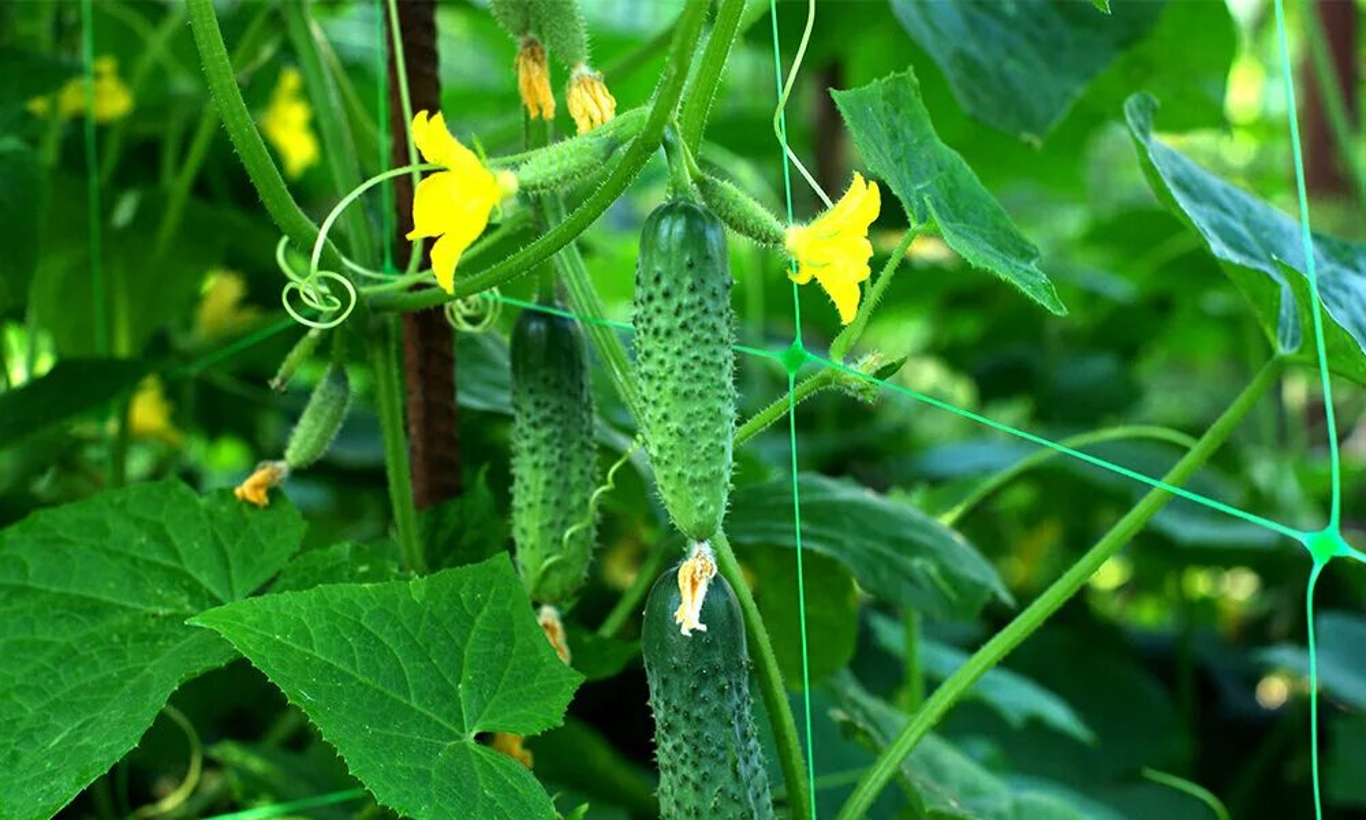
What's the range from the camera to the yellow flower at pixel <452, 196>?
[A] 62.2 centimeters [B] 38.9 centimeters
A
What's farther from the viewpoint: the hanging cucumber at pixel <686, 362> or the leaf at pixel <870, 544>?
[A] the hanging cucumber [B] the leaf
B
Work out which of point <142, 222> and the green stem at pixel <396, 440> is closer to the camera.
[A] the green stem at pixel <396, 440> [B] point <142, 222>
A
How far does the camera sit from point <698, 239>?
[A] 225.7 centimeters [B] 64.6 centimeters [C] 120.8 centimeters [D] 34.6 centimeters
B
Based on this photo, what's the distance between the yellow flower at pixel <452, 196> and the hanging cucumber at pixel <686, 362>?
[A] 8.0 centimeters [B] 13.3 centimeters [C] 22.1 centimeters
A
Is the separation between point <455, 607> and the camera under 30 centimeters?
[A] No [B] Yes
A
